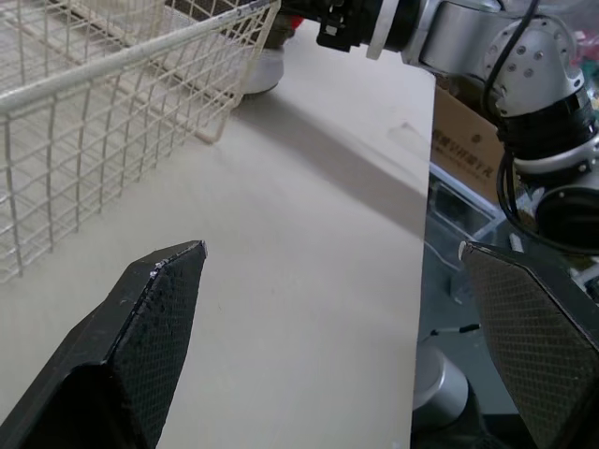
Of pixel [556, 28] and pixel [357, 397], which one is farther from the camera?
Pixel [556, 28], it's more distant.
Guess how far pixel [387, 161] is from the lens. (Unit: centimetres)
Close to 36.3 cm.
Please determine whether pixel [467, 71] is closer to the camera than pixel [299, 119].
yes
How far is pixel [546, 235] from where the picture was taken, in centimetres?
I'd say 31.3 cm.
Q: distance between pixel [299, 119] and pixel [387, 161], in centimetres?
roughly 9.5 cm
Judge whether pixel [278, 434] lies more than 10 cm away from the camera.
yes
